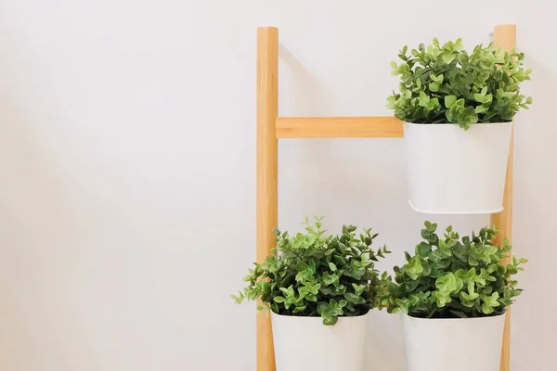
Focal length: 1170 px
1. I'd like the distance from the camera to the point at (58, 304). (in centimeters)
169 centimetres
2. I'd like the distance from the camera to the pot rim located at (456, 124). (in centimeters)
143 centimetres
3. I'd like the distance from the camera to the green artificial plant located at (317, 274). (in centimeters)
147 centimetres
